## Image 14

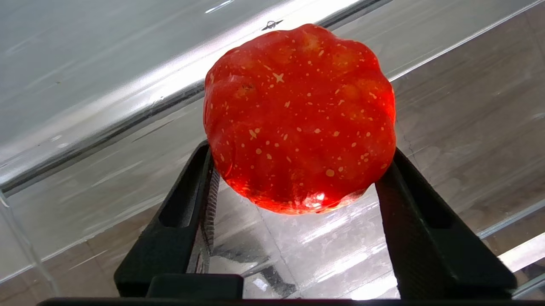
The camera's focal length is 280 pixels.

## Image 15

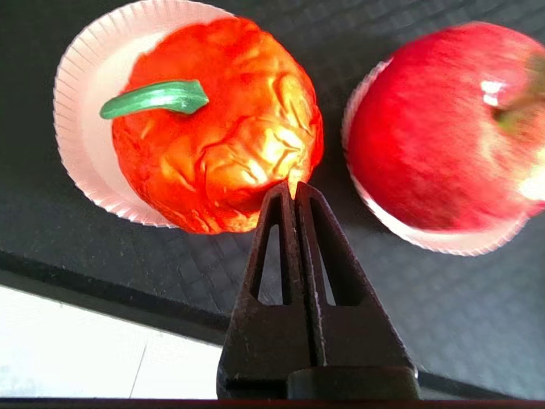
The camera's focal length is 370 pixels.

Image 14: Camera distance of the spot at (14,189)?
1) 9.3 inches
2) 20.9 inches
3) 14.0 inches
1
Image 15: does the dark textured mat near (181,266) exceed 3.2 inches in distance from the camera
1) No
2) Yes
2
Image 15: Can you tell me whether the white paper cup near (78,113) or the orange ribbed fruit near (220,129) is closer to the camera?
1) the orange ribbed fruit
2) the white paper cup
1
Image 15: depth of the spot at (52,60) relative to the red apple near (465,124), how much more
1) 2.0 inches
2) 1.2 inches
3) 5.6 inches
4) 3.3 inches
1
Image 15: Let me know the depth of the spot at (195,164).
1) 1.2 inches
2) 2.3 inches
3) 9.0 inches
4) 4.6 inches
4
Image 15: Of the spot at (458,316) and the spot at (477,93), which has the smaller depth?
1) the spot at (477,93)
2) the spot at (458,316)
1
